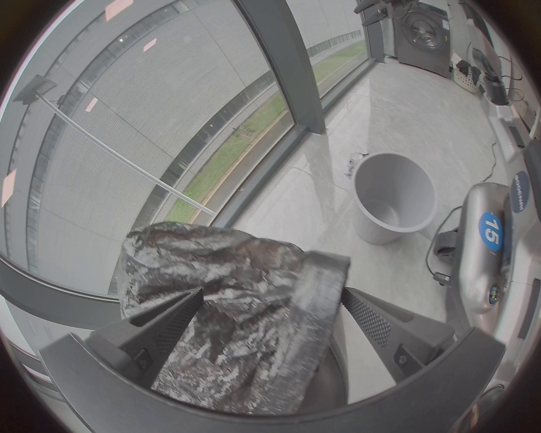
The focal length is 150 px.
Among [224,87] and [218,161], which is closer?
[224,87]

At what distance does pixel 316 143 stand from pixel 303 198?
0.330m

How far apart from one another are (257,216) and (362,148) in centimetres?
59.6

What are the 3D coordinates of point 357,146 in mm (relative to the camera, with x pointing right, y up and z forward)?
(418, 343, 595)

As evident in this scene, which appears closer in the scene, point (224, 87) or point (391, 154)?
point (391, 154)

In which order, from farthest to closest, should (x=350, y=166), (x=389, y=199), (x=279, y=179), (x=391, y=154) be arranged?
(x=279, y=179)
(x=350, y=166)
(x=389, y=199)
(x=391, y=154)

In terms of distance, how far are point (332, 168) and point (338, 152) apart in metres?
0.105

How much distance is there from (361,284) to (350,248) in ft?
0.427

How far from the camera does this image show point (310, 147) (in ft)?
2.282

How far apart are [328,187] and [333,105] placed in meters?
0.634

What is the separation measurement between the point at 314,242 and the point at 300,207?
158mm

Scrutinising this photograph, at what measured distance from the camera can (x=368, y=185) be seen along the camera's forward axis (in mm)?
398

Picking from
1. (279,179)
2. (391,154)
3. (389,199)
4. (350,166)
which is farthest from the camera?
(279,179)

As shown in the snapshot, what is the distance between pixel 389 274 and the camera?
0.392m

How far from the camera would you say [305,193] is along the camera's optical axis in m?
0.618

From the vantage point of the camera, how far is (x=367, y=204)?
0.456 metres

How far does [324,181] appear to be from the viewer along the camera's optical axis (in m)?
0.604

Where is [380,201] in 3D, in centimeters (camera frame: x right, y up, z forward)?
(39.8, 5.9, 45.0)

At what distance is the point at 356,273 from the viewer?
0.441m

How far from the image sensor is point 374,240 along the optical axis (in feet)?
1.367

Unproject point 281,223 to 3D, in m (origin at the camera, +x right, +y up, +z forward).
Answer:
(0.048, -0.021, 0.612)

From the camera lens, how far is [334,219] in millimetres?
535

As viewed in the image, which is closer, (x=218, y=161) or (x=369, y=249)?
(x=369, y=249)
